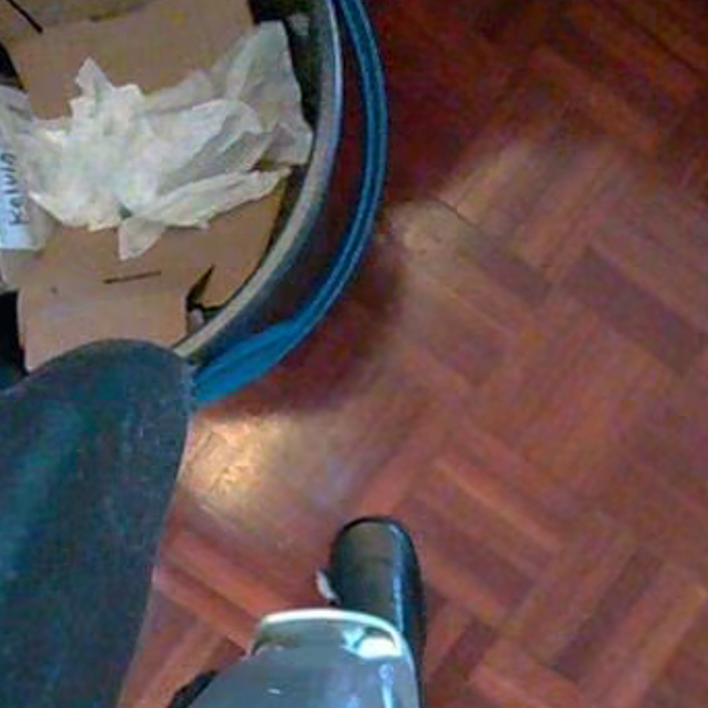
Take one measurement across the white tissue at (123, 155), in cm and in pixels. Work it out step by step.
Real size ≈ 17.5 cm
Edge pixels: (28, 180), (301, 109)
Apparent size = √((301 - 28)² + (180 - 109)²) = 282 px
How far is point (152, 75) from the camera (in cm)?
48.5
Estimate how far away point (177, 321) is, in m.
0.43
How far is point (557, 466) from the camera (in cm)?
63.8
